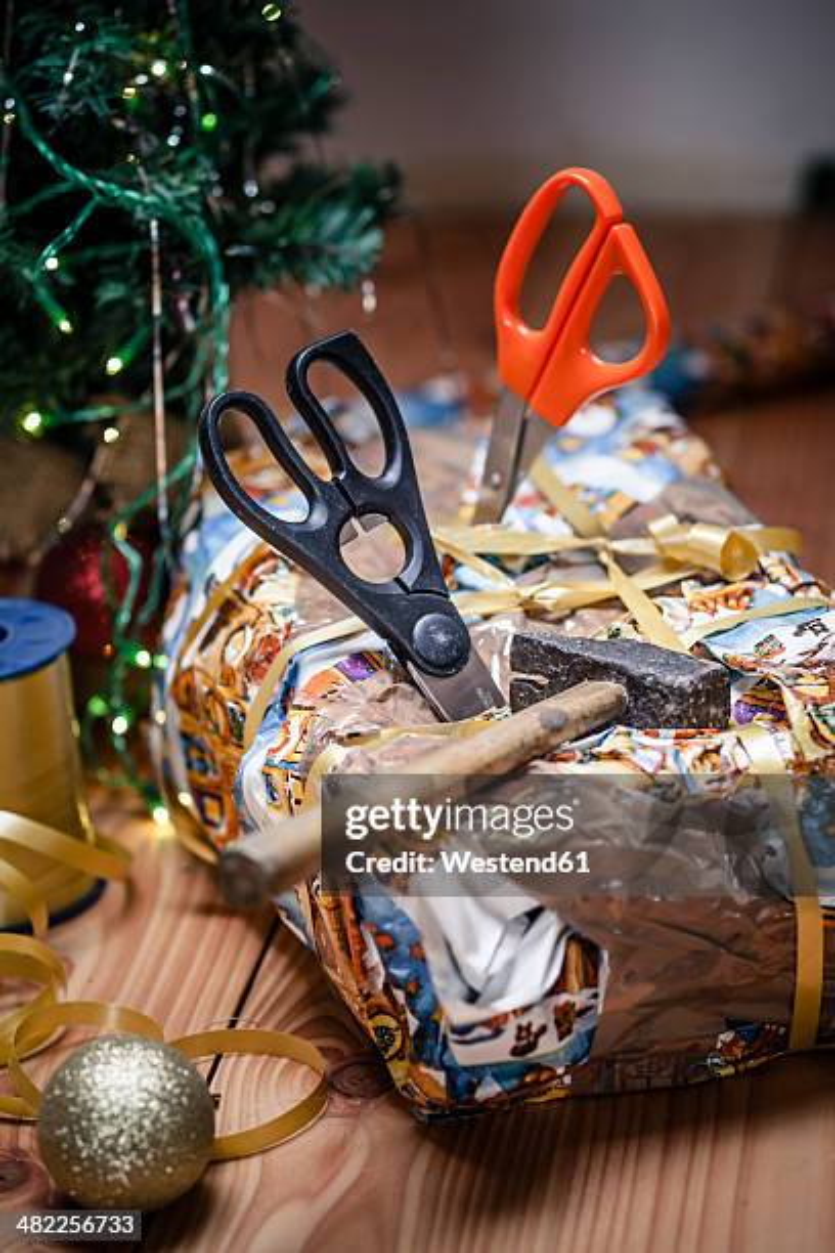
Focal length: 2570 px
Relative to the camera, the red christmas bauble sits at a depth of 124 centimetres.
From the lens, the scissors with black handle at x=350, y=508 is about 103 centimetres away.
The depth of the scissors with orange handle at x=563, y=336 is 111 centimetres.
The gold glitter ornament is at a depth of 93 centimetres.
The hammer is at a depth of 94 centimetres.
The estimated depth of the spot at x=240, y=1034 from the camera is 103 centimetres.
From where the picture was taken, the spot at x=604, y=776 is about 95 centimetres away.
